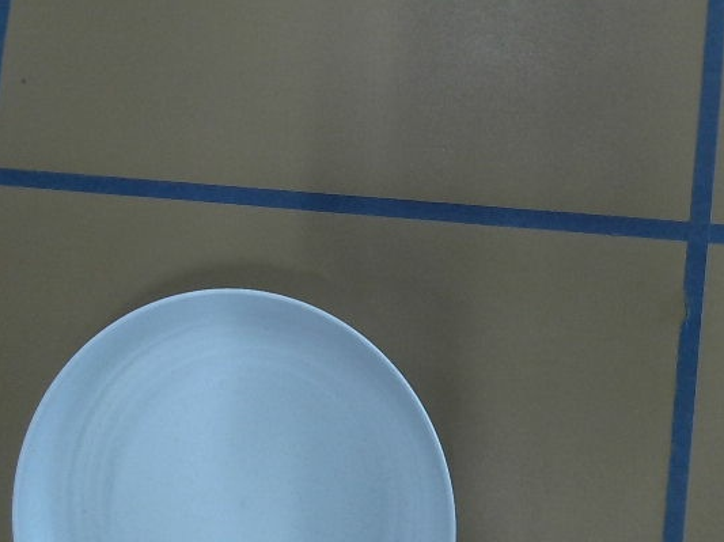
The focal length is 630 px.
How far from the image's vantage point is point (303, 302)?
345 mm

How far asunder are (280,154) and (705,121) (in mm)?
225

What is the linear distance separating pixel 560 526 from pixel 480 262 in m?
0.143

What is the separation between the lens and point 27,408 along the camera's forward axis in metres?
0.365

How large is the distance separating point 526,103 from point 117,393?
0.881 feet

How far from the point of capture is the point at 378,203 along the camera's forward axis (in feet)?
1.117

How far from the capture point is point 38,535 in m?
0.342

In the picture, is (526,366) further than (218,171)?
No

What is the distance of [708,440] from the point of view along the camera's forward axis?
12.20 inches

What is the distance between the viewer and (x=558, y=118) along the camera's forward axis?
1.077ft

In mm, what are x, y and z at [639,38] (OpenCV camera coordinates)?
(145, -122, 324)

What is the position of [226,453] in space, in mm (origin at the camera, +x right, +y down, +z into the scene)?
(-73, 99, 342)

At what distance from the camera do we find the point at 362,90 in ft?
1.131

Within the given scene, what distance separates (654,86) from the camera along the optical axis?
1.056 ft

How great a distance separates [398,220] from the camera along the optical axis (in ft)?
1.111

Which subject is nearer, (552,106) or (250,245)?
(552,106)

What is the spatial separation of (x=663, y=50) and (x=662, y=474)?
8.63 inches

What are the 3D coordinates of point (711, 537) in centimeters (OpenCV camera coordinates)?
(17.6, 13.5, 30.7)

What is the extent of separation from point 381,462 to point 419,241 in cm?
11.8

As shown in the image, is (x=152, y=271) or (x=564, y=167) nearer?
(x=564, y=167)

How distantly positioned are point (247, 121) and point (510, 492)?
0.805 feet
